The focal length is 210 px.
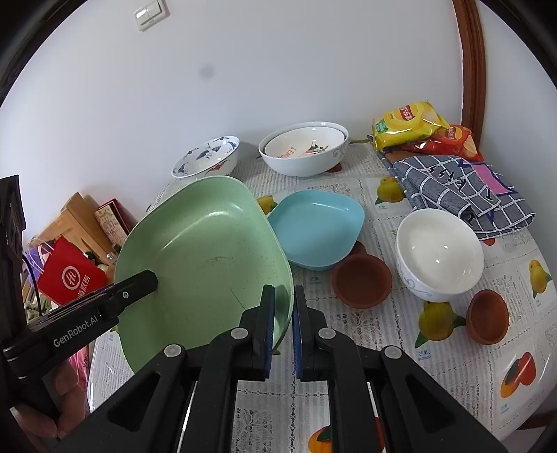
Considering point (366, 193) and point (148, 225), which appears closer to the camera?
point (148, 225)

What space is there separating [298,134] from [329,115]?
0.335 feet

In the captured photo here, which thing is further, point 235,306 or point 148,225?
point 148,225

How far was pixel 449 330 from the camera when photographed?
7.22 inches

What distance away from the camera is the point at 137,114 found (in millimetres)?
452

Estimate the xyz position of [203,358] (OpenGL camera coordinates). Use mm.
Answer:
(-30, -45, -67)

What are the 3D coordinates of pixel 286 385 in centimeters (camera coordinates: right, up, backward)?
(0.4, -16.5, -19.9)

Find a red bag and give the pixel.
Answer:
(69, 275)

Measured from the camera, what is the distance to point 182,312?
0.471ft

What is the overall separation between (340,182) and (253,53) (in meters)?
0.38

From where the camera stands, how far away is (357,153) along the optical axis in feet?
1.51

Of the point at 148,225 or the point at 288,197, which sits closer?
the point at 148,225

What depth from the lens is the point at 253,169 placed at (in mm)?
516

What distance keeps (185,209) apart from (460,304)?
1.094 feet

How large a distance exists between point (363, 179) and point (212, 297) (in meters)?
0.35

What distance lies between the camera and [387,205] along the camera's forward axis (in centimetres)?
33.7

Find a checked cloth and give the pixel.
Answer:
(459, 191)

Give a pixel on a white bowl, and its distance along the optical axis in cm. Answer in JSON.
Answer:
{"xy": [438, 254], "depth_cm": 23.1}

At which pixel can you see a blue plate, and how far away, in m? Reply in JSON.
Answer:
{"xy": [316, 226], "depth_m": 0.334}

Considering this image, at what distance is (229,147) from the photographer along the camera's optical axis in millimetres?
510

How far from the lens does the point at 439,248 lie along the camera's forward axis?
0.23m
